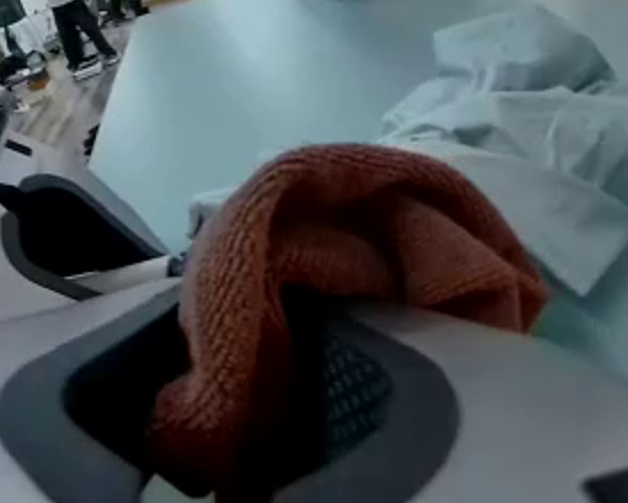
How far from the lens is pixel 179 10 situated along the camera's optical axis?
67.8 centimetres

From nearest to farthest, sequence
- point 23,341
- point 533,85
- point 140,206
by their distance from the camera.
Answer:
point 23,341 < point 533,85 < point 140,206

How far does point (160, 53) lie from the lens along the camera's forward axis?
467mm

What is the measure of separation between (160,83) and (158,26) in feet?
1.269

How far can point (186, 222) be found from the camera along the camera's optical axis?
229 mm

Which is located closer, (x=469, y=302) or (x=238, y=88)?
(x=469, y=302)

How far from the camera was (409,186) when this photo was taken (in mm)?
106

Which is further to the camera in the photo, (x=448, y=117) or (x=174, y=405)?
(x=448, y=117)

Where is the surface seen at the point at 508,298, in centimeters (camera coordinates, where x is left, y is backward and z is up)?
(-5.7, -10.6, -1.6)

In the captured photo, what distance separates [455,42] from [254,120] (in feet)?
0.651

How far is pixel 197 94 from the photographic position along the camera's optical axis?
34.7cm

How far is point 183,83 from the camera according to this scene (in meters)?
0.372

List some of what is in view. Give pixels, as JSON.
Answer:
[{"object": "rust-red cloth", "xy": [366, 229]}]

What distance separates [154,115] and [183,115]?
41 mm

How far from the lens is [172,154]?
0.919ft

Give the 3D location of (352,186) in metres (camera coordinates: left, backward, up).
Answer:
(-0.011, -0.098, 0.018)

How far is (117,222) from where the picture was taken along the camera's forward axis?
0.515 feet

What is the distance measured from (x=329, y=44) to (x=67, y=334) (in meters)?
0.428
